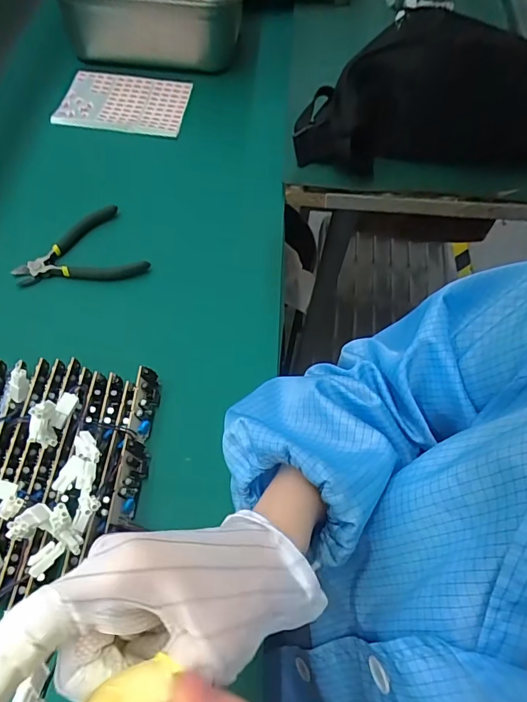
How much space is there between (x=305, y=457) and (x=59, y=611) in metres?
0.145

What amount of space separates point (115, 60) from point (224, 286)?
327 mm

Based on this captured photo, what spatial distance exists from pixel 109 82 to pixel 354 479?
1.951 feet

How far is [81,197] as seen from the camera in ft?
2.000

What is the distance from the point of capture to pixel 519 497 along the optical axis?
0.620ft

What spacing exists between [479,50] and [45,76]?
1.741 feet

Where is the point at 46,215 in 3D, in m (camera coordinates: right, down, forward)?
(-0.308, -0.182, 0.629)

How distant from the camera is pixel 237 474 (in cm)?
27.2

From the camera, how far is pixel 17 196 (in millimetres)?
612

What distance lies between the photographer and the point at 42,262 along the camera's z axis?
41.9cm

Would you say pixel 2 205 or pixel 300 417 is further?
pixel 2 205

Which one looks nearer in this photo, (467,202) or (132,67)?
(467,202)

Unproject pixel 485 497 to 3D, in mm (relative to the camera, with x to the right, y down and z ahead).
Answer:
(103, 71, 204)

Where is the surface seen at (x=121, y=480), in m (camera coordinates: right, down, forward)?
(-0.104, 0.096, 0.296)

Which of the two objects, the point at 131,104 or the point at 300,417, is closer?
the point at 300,417

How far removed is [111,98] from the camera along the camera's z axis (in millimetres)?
580

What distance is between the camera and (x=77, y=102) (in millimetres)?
573

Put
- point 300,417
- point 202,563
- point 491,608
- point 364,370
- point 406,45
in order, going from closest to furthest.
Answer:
point 202,563 < point 491,608 < point 300,417 < point 364,370 < point 406,45

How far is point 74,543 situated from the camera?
22.8cm

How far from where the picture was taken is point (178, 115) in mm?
561

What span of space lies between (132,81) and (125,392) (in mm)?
454

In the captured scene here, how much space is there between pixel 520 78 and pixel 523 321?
1.044 ft

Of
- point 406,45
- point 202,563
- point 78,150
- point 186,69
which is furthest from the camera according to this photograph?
point 186,69
